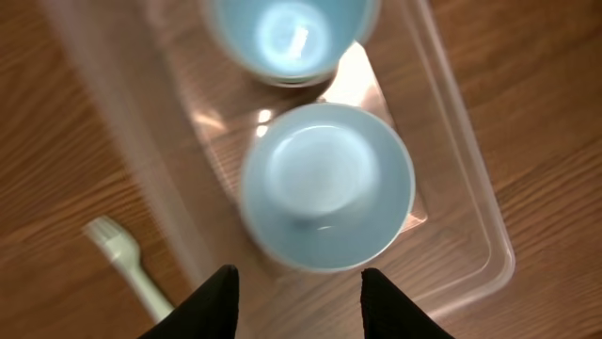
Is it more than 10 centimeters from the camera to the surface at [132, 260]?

Yes.

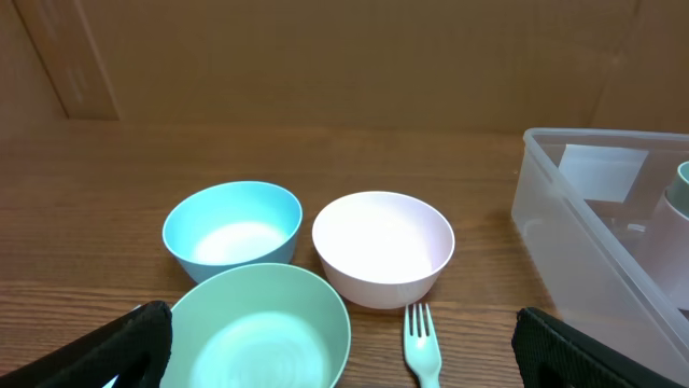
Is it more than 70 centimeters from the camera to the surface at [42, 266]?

No.

